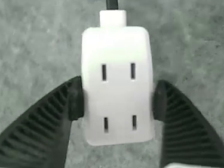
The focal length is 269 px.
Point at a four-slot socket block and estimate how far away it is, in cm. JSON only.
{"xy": [115, 56], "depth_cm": 11.9}
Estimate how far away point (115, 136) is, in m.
0.12
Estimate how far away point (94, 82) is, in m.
0.12
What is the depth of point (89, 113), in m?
0.12
